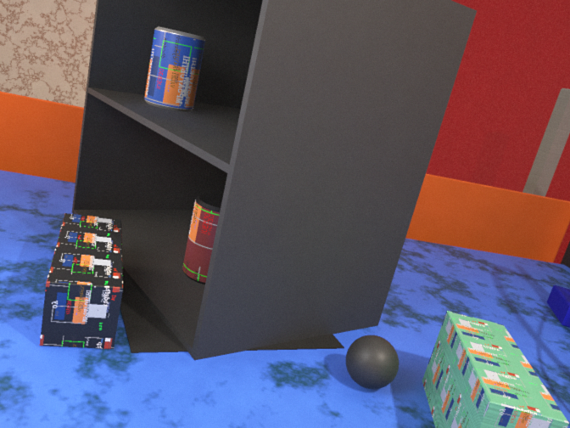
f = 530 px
| the can at [174, 70] camera range (centimeters) | 74.5 |
| camera range to the box at [84, 284] (centimeters) | 50.0 |
| the ball at [371, 362] distance to camera (centimeters) | 55.3 |
| lens-to-point at [428, 386] distance (centimeters) | 59.3 |
| the point at [429, 149] depth (centimeters) | 66.2 |
| d_depth(the point at [451, 78], the point at [225, 239]) (centimeters) | 12.0 |
| depth at the point at [330, 373] (centimeters) | 59.1 |
